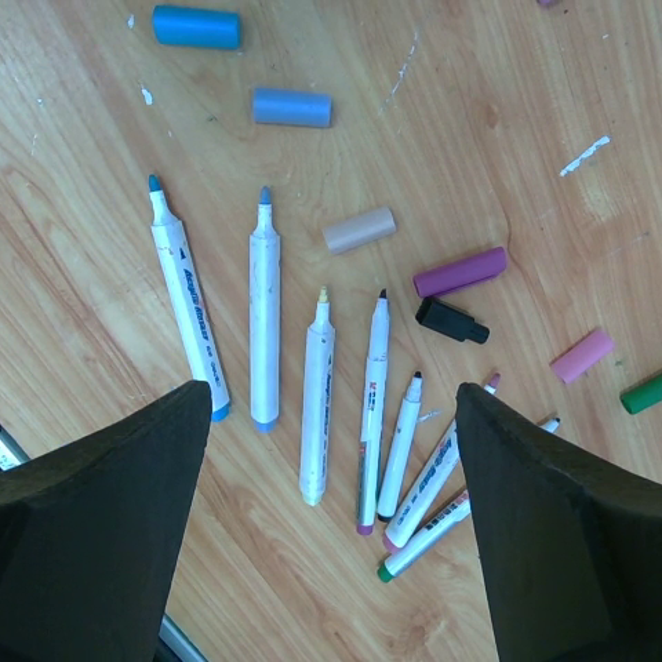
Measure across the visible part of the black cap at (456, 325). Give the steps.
Physical size ~ 3.6 cm
Opposite edges: (419, 307), (486, 340)
Size in pixels = sqrt((486 - 419)**2 + (340 - 307)**2) = 75 px
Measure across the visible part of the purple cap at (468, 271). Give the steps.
Physical size ~ 4.2 cm
Opposite edges: (416, 289), (506, 259)
Size in pixels = sqrt((506 - 416)**2 + (289 - 259)**2) = 95 px
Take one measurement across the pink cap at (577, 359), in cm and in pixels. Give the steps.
Physical size ~ 3.1 cm
Opposite edges: (557, 376), (607, 337)
Size in pixels = sqrt((607 - 557)**2 + (376 - 337)**2) = 63 px
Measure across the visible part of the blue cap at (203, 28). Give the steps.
Physical size ~ 3.2 cm
Opposite edges: (151, 24), (241, 31)
Size in pixels = sqrt((241 - 151)**2 + (31 - 24)**2) = 90 px
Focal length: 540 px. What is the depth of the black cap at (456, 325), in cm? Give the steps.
Depth = focal length * physical size / size in pixels = 540 * 3.6 / 75 = 25.9 cm
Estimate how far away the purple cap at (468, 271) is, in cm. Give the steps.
Depth = focal length * physical size / size in pixels = 540 * 4.2 / 95 = 23.9 cm
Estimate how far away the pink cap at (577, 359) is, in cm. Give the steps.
Depth = focal length * physical size / size in pixels = 540 * 3.1 / 63 = 26.6 cm
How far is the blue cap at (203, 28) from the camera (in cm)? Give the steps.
Depth = focal length * physical size / size in pixels = 540 * 3.2 / 90 = 19.2 cm
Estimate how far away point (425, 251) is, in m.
0.24
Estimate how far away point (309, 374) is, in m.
0.25
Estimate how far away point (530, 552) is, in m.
0.09
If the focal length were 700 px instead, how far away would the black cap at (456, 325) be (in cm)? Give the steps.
Depth = focal length * physical size / size in pixels = 700 * 3.6 / 75 = 33.6 cm
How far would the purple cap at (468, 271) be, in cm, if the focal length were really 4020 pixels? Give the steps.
Depth = focal length * physical size / size in pixels = 4020 * 4.2 / 95 = 177.7 cm
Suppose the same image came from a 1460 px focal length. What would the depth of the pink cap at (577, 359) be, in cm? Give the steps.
Depth = focal length * physical size / size in pixels = 1460 * 3.1 / 63 = 71.8 cm
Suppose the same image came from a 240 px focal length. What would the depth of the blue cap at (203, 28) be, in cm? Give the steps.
Depth = focal length * physical size / size in pixels = 240 * 3.2 / 90 = 8.5 cm
